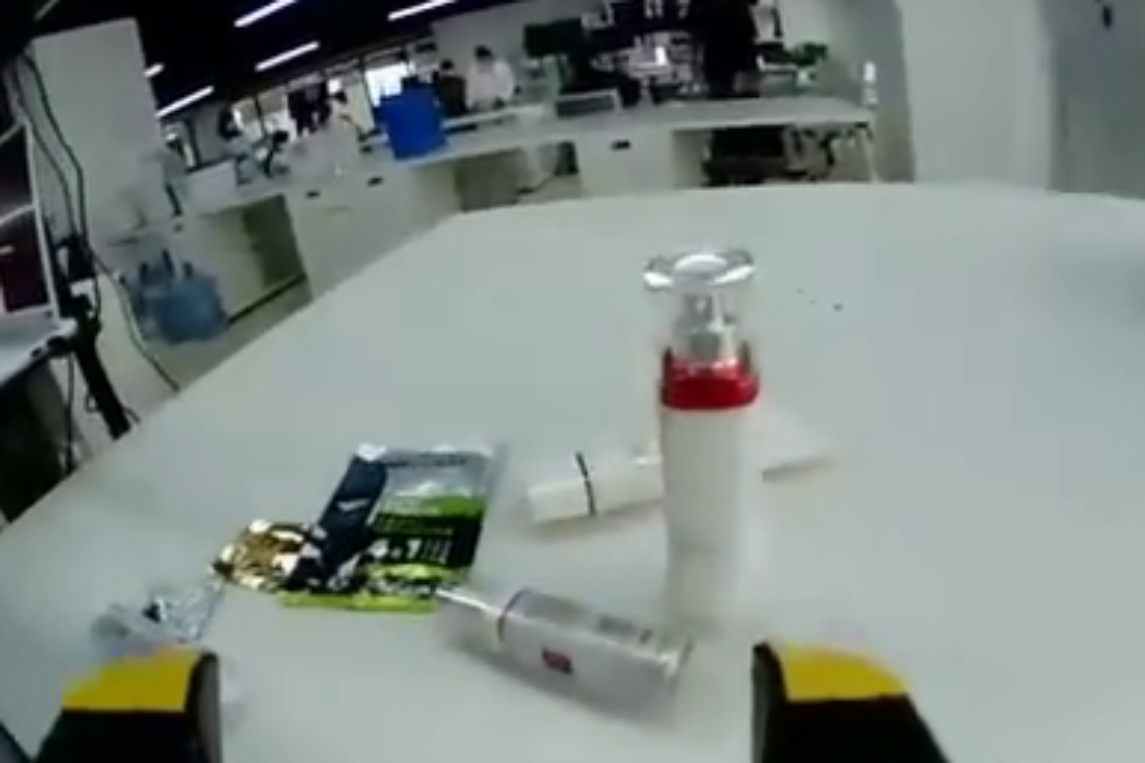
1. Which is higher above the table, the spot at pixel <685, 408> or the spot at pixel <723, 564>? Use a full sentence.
The one that's higher is the spot at pixel <685, 408>.
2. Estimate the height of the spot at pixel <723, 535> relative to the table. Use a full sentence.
The spot at pixel <723, 535> is 6.0 centimeters above the table.
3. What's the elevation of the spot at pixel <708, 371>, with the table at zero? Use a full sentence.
Measured up from the table, the spot at pixel <708, 371> is at 13.0 centimeters.
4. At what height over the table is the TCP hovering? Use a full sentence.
The fingertips are 12.8 centimeters off the table.
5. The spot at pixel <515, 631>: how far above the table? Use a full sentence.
Relative to the table, the height of the spot at pixel <515, 631> is 2.3 centimeters.
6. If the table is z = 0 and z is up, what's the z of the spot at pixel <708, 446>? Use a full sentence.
Relative to the table, the height of the spot at pixel <708, 446> is 10.3 centimeters.
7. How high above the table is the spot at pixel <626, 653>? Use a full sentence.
The spot at pixel <626, 653> is 2.7 centimeters above the table.
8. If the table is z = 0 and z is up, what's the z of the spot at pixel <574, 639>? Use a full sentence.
Relative to the table, the height of the spot at pixel <574, 639> is 2.7 centimeters.
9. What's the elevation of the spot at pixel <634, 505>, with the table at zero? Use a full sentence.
The spot at pixel <634, 505> is 0.0 centimeters above the table.
